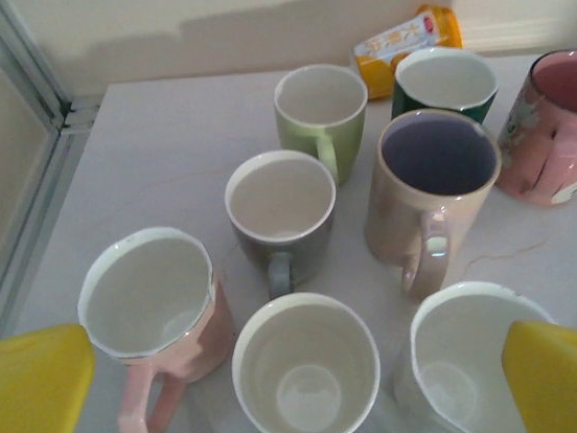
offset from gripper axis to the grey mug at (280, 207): 11 mm to the left, 82 mm down
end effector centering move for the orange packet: 121 mm to the right, 26 mm up
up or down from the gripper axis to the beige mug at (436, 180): down
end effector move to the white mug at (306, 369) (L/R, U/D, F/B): 10 mm to the right, 190 mm down, 157 mm forward
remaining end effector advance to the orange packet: 412 mm
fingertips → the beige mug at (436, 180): 250 mm
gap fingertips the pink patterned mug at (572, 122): 312 mm
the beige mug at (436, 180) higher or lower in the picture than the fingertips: higher
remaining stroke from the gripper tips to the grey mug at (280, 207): 220 mm
